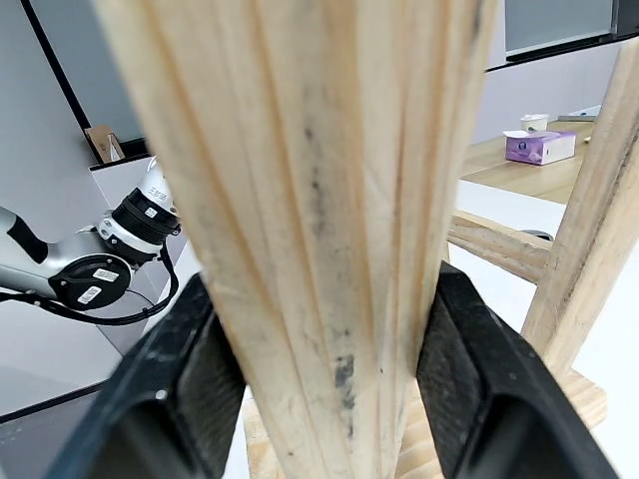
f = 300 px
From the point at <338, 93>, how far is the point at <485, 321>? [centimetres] 5.0 centimetres.
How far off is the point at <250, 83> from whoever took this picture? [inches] 1.7 inches.
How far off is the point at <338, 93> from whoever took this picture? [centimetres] 4.4 centimetres.
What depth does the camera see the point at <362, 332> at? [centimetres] 6.2 centimetres.
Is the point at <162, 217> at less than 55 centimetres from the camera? Yep.
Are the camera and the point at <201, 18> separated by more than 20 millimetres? Yep.
